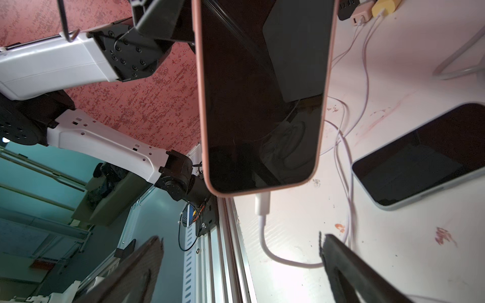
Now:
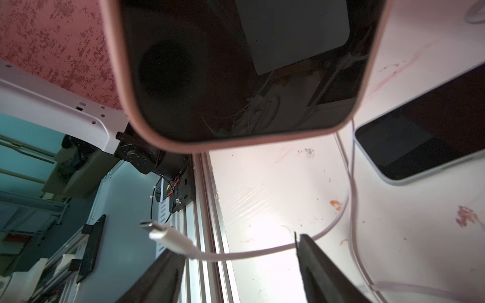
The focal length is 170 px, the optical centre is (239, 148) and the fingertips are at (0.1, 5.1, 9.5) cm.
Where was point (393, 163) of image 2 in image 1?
[383, 193]
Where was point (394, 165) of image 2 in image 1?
[384, 194]
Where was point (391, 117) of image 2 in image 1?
[380, 154]
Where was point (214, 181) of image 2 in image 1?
[235, 208]
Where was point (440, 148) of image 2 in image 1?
[418, 179]
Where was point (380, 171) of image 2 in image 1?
[373, 198]
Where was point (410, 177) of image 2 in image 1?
[397, 203]
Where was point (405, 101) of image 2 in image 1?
[392, 140]
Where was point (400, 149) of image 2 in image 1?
[388, 180]
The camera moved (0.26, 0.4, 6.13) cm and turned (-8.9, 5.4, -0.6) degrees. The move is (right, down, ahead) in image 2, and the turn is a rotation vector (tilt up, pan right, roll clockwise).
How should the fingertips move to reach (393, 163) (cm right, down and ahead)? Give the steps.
Same point in image 1: (383, 193)
Lens distortion: small
Corrected for the turn = (383, 193) rotated by (8.9, -5.4, 0.6) degrees = (354, 165)
Disparity in x = 354 - 393 = -39 px
Pixels from centre = 354 - 239 = 115 px
Depth = (focal length * move right - pixels from centre * move ahead) / disparity = (170 * 0.26 - 115 * 6.13) / (-39) = (44.2 - 704.95) / (-39) = -660.75 / (-39) = 16.9 cm
Right of the camera = (x - centre x) * depth / focal length = (393 - 239) * 16.9 / 170 = 15.3 cm
Down from the camera = (y - centre y) * depth / focal length = (163 - 148) * 16.9 / 170 = 1.5 cm
From the fingertips = (right, down, depth) - fingertips = (15.3, 1.5, 16.9) - (0.1, 5.1, 9.5) = (15.2, -3.6, 7.4) cm
If I closed now, would that point be between the fingertips? no
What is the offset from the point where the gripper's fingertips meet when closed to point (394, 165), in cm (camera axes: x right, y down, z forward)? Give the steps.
Same point in image 1: (384, 194)
Lens distortion: small
Corrected for the turn = (384, 194) rotated by (8.9, -5.4, 0.6) degrees = (355, 166)
Disparity in x = 355 - 394 = -39 px
Pixels from centre = 355 - 239 = 116 px
Depth = (focal length * move right - pixels from centre * move ahead) / disparity = (170 * 0.26 - 116 * 6.13) / (-39) = (44.2 - 711.08) / (-39) = -666.88 / (-39) = 17.1 cm
Right of the camera: about 15.7 cm
Down from the camera: about 1.6 cm
From the fingertips = (right, down, depth) - fingertips = (15.7, 1.6, 17.1) - (0.1, 5.1, 9.5) = (15.6, -3.5, 7.6) cm
If I closed now, would that point be between the fingertips? no
